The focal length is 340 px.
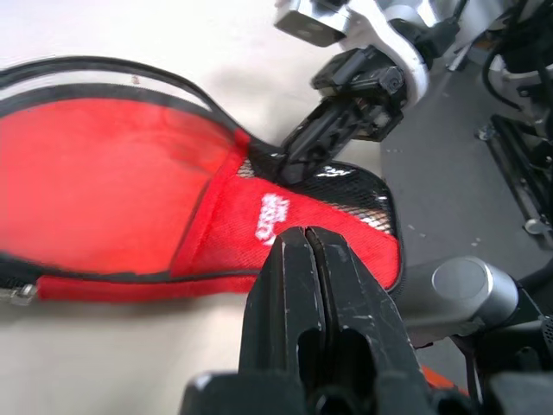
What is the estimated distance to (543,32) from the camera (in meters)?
0.231

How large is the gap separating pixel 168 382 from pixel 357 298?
0.119 m

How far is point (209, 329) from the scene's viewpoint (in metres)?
0.168

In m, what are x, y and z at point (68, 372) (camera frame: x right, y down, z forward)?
(-0.086, 0.068, 0.142)

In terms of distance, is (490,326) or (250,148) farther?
(490,326)

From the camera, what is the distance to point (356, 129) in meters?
0.213

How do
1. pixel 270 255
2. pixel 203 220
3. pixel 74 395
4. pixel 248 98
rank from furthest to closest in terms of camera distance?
pixel 248 98 → pixel 203 220 → pixel 74 395 → pixel 270 255

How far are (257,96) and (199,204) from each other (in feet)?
0.539

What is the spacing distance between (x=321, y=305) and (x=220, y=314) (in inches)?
4.78

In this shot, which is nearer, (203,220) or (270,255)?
(270,255)

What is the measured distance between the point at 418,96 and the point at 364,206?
7.7cm

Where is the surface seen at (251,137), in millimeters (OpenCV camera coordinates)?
(-15, -48, 224)

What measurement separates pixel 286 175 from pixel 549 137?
0.205m

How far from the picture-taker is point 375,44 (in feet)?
0.660

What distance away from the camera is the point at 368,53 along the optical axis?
20.1 cm

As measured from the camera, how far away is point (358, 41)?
0.207m

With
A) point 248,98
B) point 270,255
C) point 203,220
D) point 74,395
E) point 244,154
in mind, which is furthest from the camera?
point 248,98

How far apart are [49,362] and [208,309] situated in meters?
0.070

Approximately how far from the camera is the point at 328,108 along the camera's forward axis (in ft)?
0.701

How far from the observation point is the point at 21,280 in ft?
0.473

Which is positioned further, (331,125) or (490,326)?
(490,326)

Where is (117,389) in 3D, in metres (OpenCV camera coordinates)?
(-0.066, 0.075, 0.143)

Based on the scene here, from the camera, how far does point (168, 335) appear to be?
16.2cm
